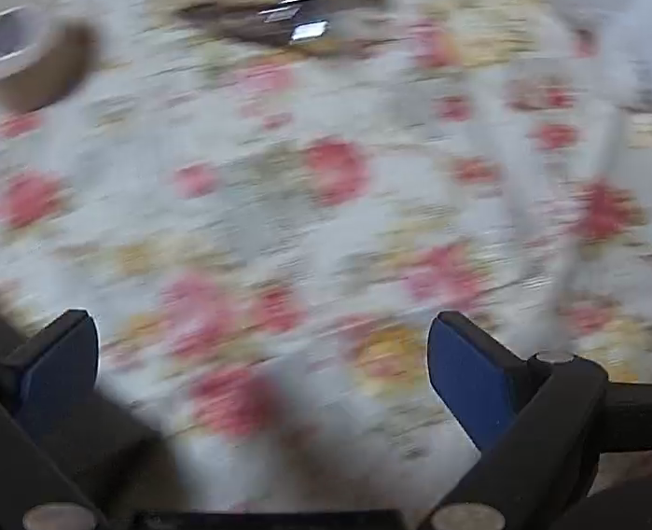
### whats closer to the camera point (546,166) or point (97,419)
Point (97,419).

### Compute the norm of the vector from point (325,440) to point (123,55). No need to be exact. Write numbers in words.
One hundred sixty-seven millimetres.

### please estimate depth for point (560,249)
No need to be exact. Write numbers in words.
Two hundred twenty-six millimetres.

### is point (123,55) closer than 400 millimetres to the camera
Yes.

### I want to know how far point (560,249) is from point (97,419). No need to be exact. Write numbers in words.
One hundred fifty-six millimetres.

### depth from camera for point (450,205)
No need to be exact. Write numbers in words.
Two hundred thirty-five millimetres.

### Measure point (147,244) to point (546,166), straight line. No need to be exact. Write numbers in words.
One hundred forty-two millimetres.

### Camera-to-point (325,440) range? No need to be exact. Write numbers in words.
Two hundred nine millimetres.

